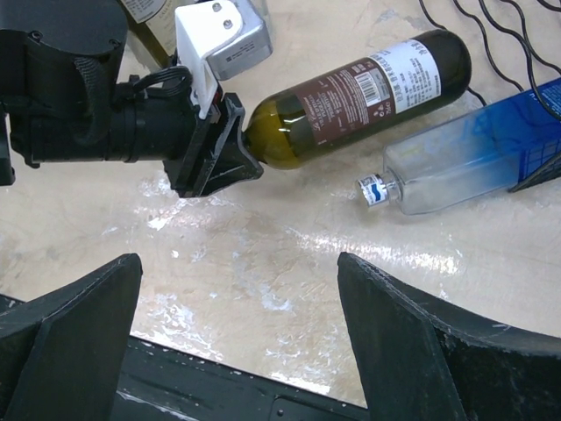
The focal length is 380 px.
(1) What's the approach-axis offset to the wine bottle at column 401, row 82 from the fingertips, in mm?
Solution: 232 mm
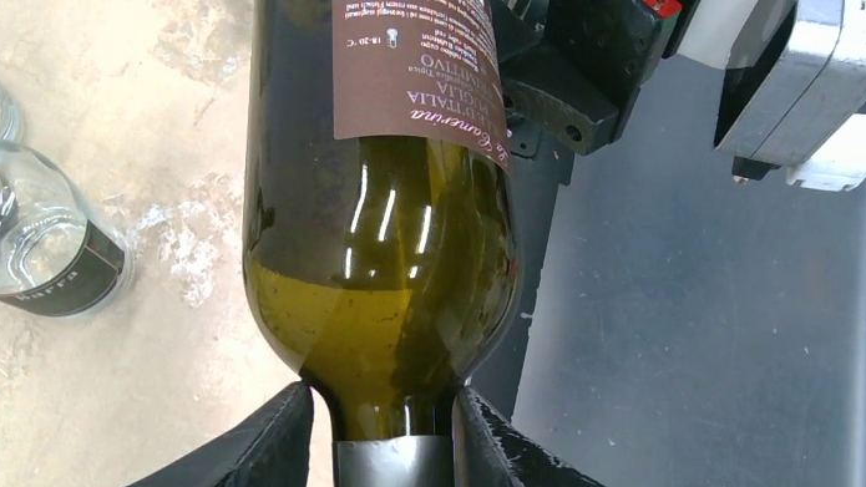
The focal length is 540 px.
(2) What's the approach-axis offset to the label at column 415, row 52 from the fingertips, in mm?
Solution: 47 mm
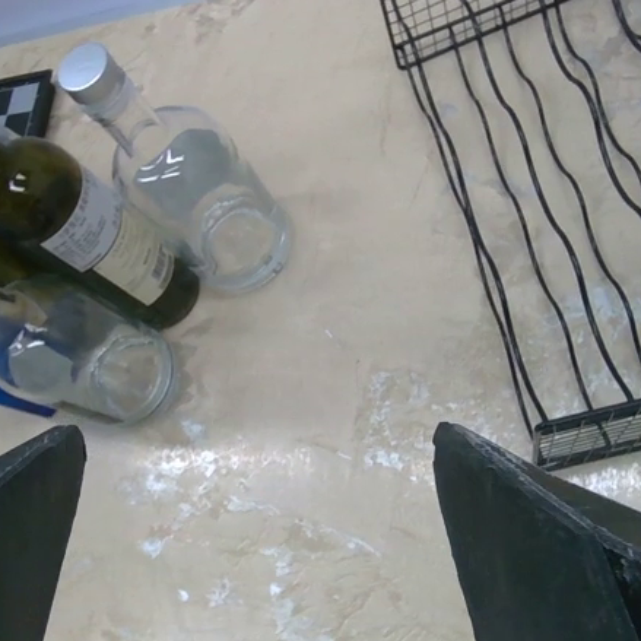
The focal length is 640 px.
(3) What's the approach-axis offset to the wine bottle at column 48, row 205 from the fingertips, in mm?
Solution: 265 mm
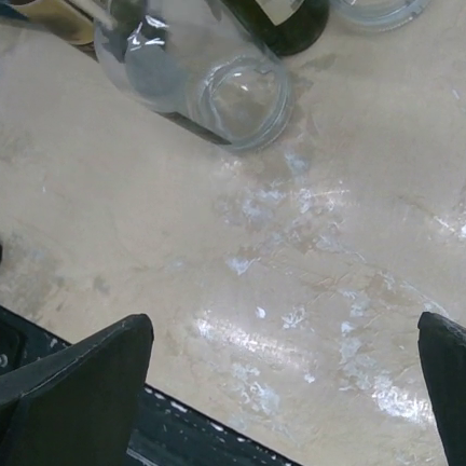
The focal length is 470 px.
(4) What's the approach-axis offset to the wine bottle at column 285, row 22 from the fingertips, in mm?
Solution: 303 mm
